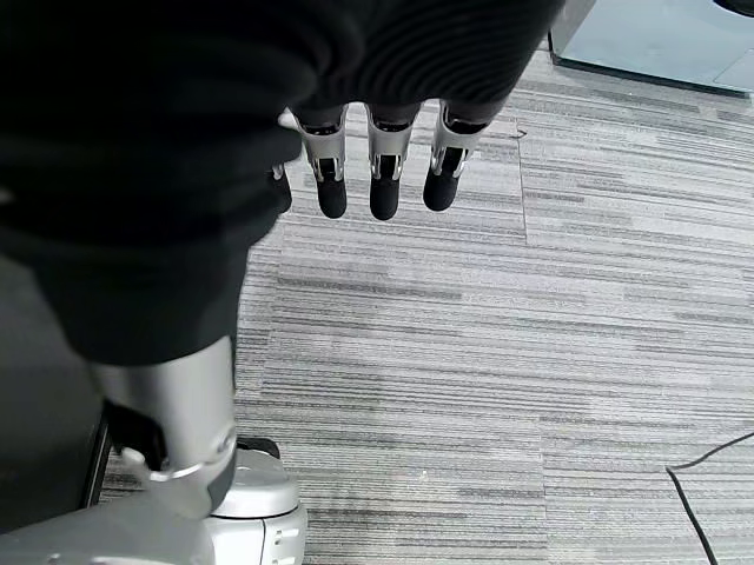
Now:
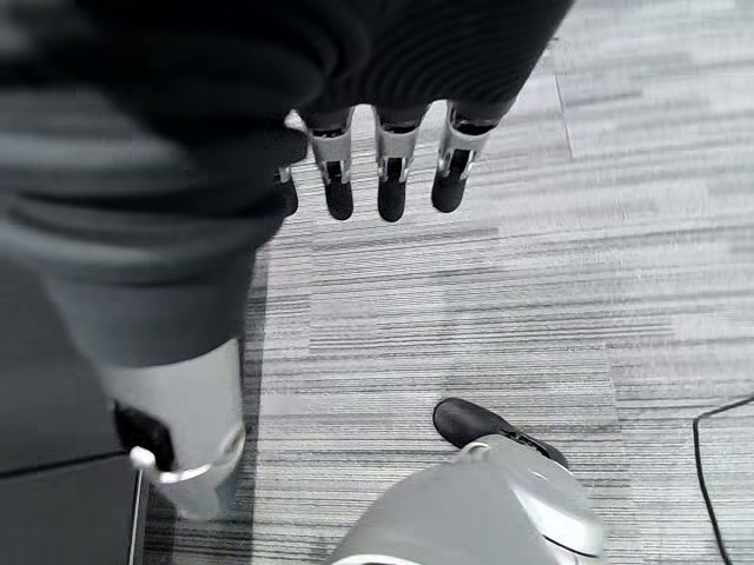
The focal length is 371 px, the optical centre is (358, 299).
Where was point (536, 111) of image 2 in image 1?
[502, 193]
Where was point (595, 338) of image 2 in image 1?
[532, 410]
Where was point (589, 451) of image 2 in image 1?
[518, 514]
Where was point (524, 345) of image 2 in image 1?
[474, 410]
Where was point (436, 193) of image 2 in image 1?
on the gripper
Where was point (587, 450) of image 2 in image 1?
[516, 513]
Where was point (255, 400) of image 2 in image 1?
hidden
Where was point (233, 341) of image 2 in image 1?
on the gripper
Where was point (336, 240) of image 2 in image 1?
[304, 276]
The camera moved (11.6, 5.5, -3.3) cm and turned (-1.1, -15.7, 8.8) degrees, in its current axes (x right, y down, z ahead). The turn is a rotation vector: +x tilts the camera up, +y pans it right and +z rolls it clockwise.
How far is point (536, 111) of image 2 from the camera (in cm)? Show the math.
In image 1: (502, 193)
Lens distortion: small
With the camera's turn undone = (502, 193) rotated by (1.1, 15.7, -8.8) degrees = (615, 135)
Disparity in x = 615 − 536 = 79 px
Pixels from centre = 615 − 358 = 257 px
Depth = (focal length × move right − pixels from centre × move ahead) / disparity = (371 × 11.6 − 257 × (-3.3)) / 79 = (4303.6 − (-848.1)) / 79 = 5151.7 / 79 = 65.2 cm
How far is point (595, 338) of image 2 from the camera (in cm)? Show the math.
In image 1: (532, 410)
Lens distortion: small
With the camera's turn undone = (532, 410) rotated by (1.1, 15.7, -8.8) degrees = (696, 382)
Disparity in x = 696 − 595 = 101 px
Pixels from centre = 696 − 358 = 338 px
Depth = (focal length × move right − pixels from centre × move ahead) / disparity = (371 × 11.6 − 338 × (-3.3)) / 101 = (4303.6 − (-1115.4)) / 101 = 5419 / 101 = 53.7 cm
